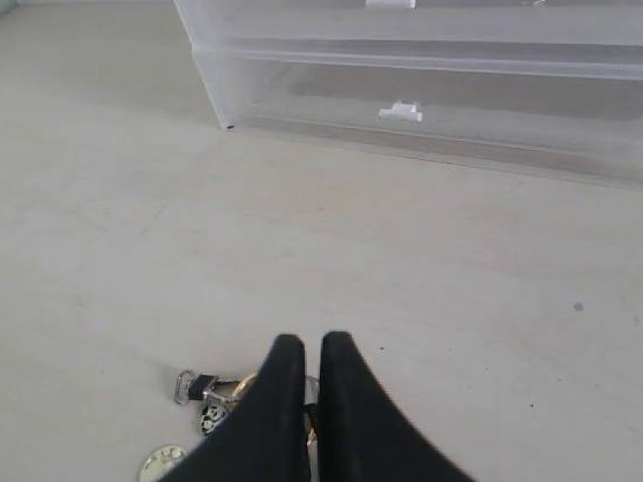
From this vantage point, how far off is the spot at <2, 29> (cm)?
Looks like 89.8 centimetres.
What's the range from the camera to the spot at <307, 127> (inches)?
Roughly 17.8 inches from the viewpoint.
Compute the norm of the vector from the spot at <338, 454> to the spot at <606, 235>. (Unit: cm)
It's about 27.7 centimetres.
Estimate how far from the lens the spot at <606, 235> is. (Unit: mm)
The camera is 308 millimetres from the spot at <606, 235>.
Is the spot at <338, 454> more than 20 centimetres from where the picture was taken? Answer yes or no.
No.
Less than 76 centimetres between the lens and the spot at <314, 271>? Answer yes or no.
Yes.
